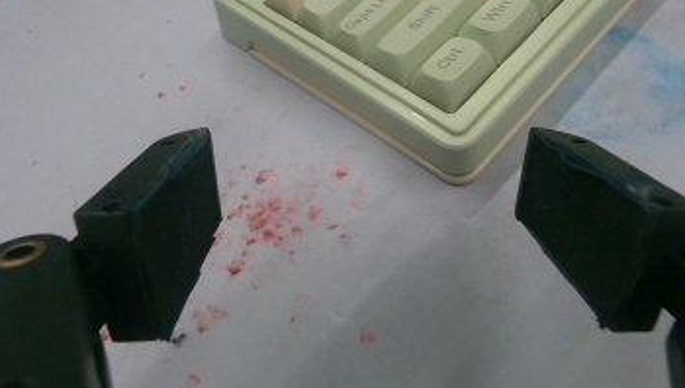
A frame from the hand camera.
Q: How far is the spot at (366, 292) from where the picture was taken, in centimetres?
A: I'd estimate 13.2 centimetres.
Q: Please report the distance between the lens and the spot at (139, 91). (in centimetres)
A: I'd say 21.2 centimetres.
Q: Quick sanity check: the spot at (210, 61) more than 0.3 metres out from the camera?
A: nope
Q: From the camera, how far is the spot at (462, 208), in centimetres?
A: Estimated at 13.6 centimetres.
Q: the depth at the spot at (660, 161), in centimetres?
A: About 12.5 centimetres from the camera.
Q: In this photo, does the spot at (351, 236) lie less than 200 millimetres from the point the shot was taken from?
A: yep
